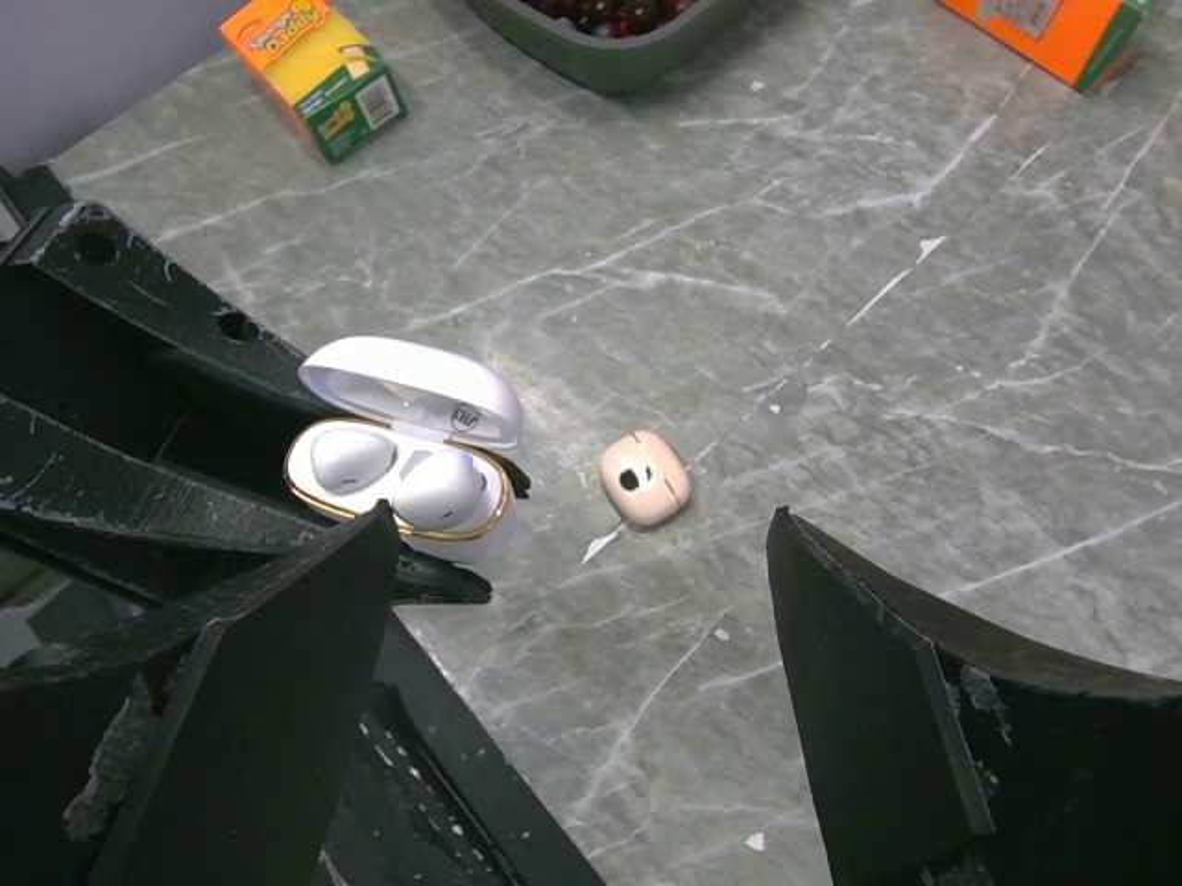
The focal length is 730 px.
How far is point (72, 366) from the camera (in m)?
0.167
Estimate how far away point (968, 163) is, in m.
0.507
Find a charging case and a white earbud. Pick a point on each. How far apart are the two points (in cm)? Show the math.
Charging case: at (429, 397), depth ≈ 16.1 cm
White earbud: at (351, 460), depth ≈ 16.7 cm
Offset in the image plane ≈ 2.4 cm
Depth offset = 16.7 - 16.1 = 0.6 cm
Distance = √(offset in the image plane² + depth offset²) = √(2.4² + 0.6²) = 2.5 cm
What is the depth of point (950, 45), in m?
0.542
